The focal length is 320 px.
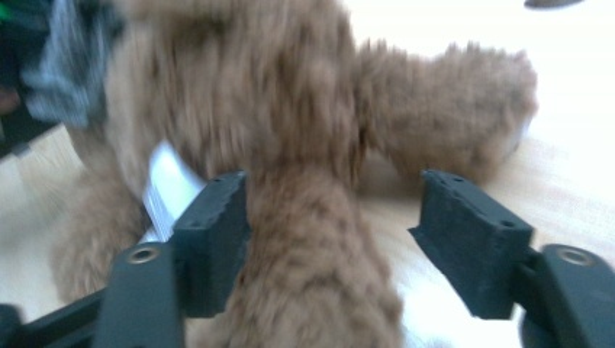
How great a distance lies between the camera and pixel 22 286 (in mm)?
236

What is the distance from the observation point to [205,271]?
0.067m

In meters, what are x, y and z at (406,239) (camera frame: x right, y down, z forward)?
(0.052, 0.034, 0.163)

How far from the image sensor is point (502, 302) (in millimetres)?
70

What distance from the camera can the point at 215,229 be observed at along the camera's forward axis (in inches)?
2.75

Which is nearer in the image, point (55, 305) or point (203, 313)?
point (203, 313)

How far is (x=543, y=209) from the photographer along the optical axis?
0.152m

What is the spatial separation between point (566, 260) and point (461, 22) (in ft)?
1.090

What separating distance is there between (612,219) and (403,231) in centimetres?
8.9

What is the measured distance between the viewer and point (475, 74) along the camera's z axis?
14.7cm

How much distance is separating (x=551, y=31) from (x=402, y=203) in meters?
0.216

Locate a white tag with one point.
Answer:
(166, 190)

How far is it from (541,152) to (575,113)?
0.132 feet

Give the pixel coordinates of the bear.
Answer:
[303,276]

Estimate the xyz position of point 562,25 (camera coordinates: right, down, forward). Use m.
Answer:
(0.213, -0.124, 0.261)

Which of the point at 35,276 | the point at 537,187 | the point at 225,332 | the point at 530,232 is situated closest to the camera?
the point at 530,232

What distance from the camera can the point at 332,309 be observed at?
0.279 feet

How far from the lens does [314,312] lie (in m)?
0.085

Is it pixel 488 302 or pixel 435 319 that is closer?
pixel 488 302
